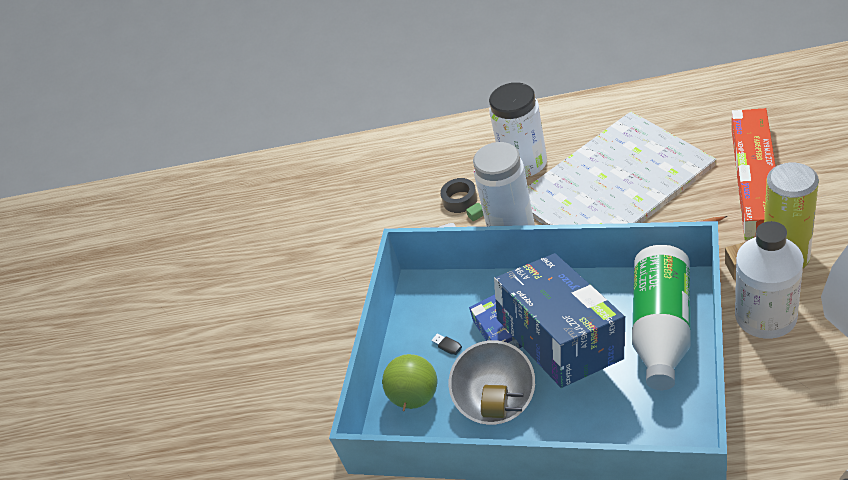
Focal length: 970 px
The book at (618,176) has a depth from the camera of 50.5 inches.
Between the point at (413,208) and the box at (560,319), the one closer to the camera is the box at (560,319).
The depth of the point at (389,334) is 47.1 inches.
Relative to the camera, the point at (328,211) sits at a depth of 54.1 inches.
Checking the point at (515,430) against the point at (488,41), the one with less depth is the point at (515,430).
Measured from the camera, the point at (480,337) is 45.8 inches away.
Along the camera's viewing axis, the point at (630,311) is 45.0 inches out.
